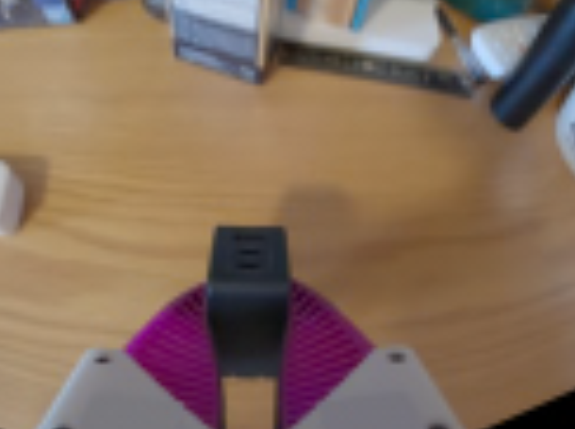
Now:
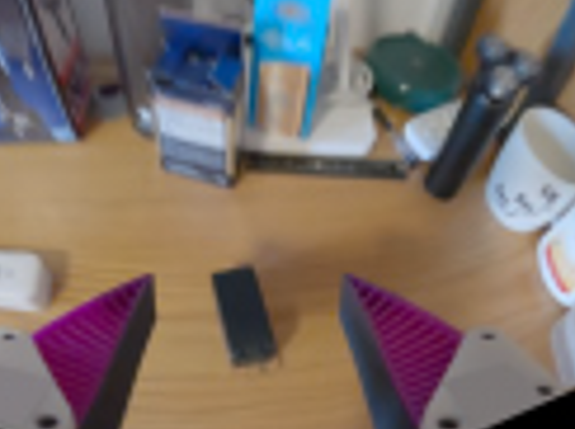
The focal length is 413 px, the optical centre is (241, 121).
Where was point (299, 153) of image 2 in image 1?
[347, 49]
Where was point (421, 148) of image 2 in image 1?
[491, 62]
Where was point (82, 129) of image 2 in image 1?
[81, 9]
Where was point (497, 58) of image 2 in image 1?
out of view
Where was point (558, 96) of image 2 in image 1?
out of view
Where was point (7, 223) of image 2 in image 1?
out of view
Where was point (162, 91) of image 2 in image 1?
out of view
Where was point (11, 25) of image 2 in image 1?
out of view
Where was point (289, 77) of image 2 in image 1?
out of view
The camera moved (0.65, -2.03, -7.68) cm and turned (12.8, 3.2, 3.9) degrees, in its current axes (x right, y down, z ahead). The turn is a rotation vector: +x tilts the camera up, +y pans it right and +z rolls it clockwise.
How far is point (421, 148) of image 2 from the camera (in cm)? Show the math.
In image 1: (491, 62)
Lens distortion: too large to triangulate
Estimated depth ≈ 37.6 cm
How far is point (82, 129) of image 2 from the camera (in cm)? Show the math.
In image 1: (81, 9)
Lens distortion: too large to triangulate
Estimated depth ≈ 39.9 cm
